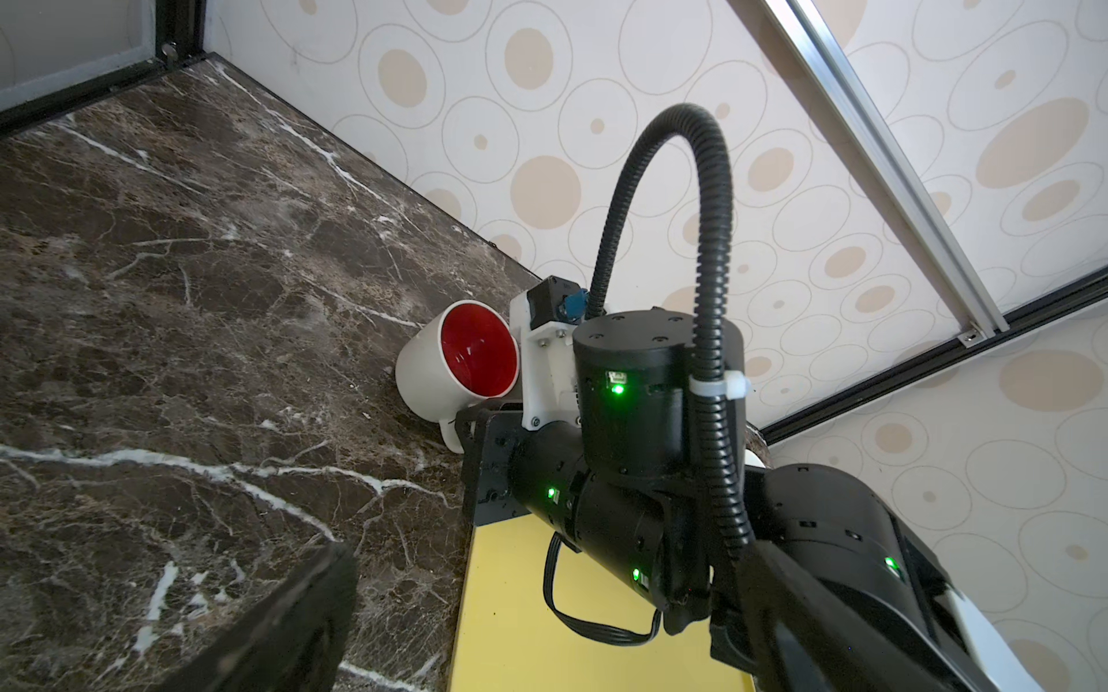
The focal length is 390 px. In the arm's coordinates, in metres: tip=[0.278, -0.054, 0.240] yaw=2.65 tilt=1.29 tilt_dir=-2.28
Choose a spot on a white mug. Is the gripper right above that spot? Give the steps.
White mug: at (482, 366)
Spot straight below the gripper: (302, 671)
Error right in the picture ≈ 0.062 m
Error up in the picture ≈ 0.217 m
Picture right, in the arm's axes = (cos(yaw), sin(yaw)) = (cos(2.65), sin(2.65)) = (-0.882, 0.472)
Picture up, in the arm's axes = (-sin(yaw), cos(yaw)) = (-0.472, -0.882)
Move = error right × picture right + error up × picture up = 0.062 × (-0.882, 0.472) + 0.217 × (-0.472, -0.882) = (-0.157, -0.162) m
Target = tip + move = (0.278, -0.054) + (-0.157, -0.162) = (0.121, -0.216) m
Distance to move = √((-0.157)² + (-0.162)²) = 0.226 m
Lined up (within 0.02 m)? 0.226 ≥ 0.02, so no
